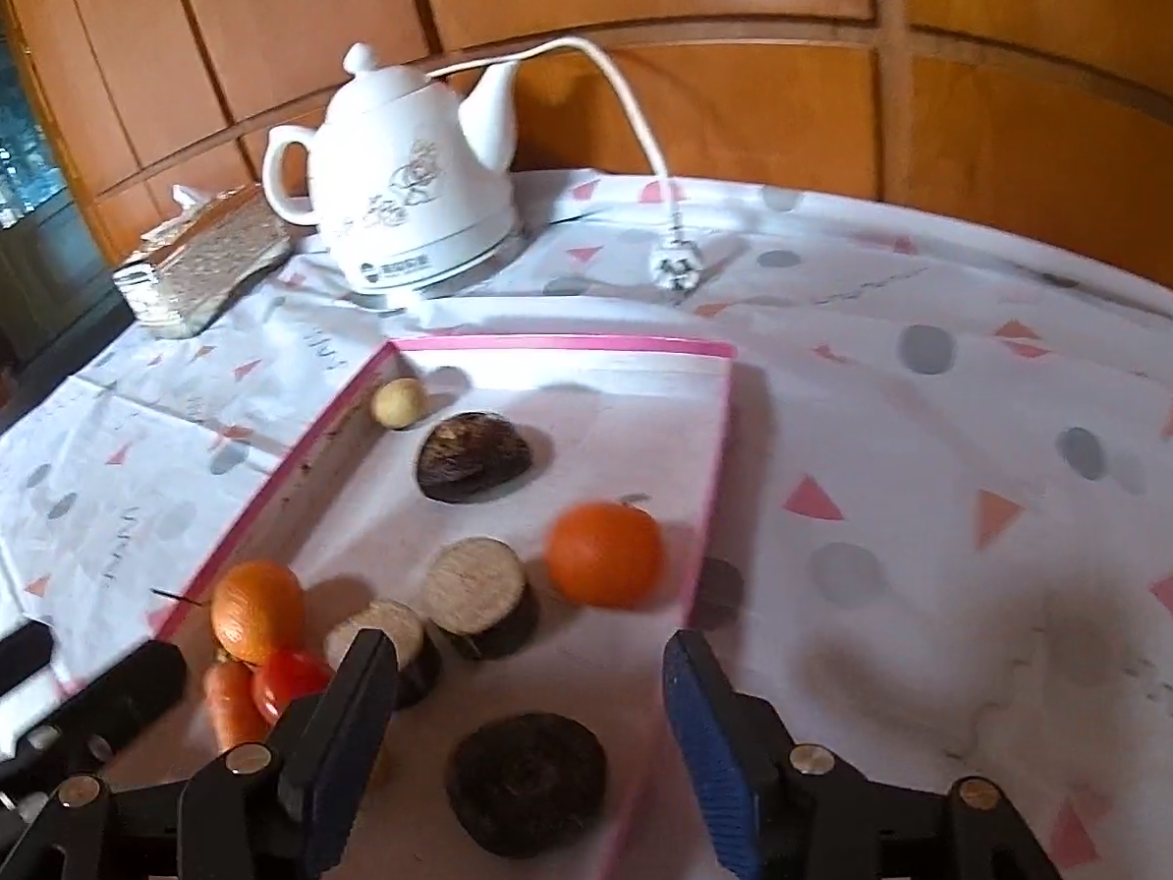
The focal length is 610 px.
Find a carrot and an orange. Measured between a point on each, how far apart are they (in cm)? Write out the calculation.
Carrot: at (227, 682), depth ≈ 19.3 cm
Orange: at (603, 549), depth ≈ 18.8 cm
Offset in the image plane ≈ 14.3 cm
Depth offset = 19.3 - 18.8 = 0.5 cm
Total distance = √(offset in the image plane² + depth offset²) = √(14.3² + 0.5²) = 14.3 cm
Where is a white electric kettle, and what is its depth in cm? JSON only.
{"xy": [407, 162], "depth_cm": 35.8}
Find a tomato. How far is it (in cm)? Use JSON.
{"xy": [293, 674], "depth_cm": 18.5}
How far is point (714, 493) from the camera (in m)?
0.20
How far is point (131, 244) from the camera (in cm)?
104.3
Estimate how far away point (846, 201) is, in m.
0.34
